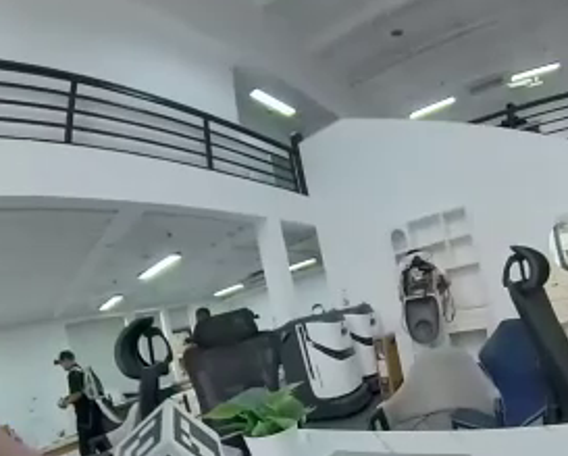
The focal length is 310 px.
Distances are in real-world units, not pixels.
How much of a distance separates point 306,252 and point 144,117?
346.3cm

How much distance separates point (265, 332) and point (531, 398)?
1.392m

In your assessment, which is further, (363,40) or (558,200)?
(363,40)

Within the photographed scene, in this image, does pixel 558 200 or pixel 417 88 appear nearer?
pixel 558 200

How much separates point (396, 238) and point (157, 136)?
2.841m

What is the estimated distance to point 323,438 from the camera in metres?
0.614

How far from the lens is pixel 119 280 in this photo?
17.312 ft

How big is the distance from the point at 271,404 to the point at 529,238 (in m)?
3.245

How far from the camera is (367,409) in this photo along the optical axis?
2.544 m

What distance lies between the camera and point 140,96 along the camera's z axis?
11.113ft

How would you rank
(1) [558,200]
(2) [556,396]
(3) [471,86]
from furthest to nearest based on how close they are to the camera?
(3) [471,86] → (1) [558,200] → (2) [556,396]

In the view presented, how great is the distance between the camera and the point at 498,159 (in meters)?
2.979

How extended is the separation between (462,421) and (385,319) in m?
2.440

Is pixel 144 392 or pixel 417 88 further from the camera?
pixel 417 88

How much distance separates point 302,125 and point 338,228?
3571mm

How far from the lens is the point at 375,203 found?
3.856 metres

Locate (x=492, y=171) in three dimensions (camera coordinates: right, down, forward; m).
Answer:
(2.146, -0.731, 2.992)

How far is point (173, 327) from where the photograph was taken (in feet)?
25.186

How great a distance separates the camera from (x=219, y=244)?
5049 mm

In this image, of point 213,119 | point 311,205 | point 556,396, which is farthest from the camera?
point 311,205

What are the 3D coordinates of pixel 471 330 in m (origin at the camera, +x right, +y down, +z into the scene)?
(1.954, 0.992, 2.783)

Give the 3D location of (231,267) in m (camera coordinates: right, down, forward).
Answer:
(-1.022, 0.740, 6.279)

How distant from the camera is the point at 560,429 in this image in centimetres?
32.4
